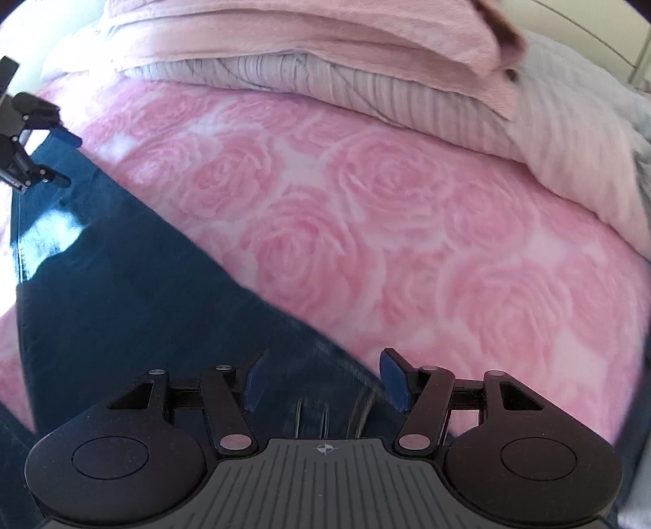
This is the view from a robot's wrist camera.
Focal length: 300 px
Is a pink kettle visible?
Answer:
no
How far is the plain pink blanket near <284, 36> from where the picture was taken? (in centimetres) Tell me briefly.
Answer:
Close to 30.4 cm.
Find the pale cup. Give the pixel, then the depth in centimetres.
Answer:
No pale cup in view, so I can't say.
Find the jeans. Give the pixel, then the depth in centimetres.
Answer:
<121, 305>, 21.9 cm
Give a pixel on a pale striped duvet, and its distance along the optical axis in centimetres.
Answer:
<407, 94>, 30.8 cm
